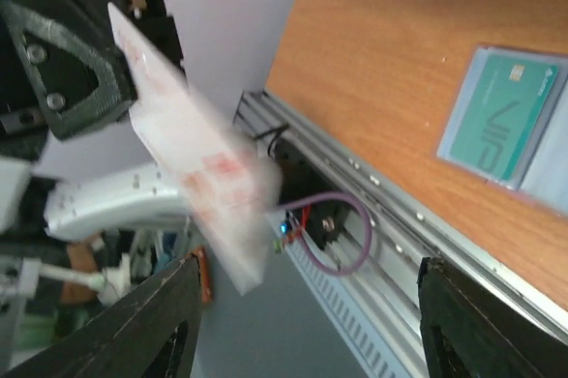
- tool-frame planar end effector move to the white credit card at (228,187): 0.021 meters left / 0.018 meters up
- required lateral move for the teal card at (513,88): right
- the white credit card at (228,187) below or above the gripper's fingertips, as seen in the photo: above
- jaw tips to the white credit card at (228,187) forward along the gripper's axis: 0.013 meters
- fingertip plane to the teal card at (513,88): 0.194 meters
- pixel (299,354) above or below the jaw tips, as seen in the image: below
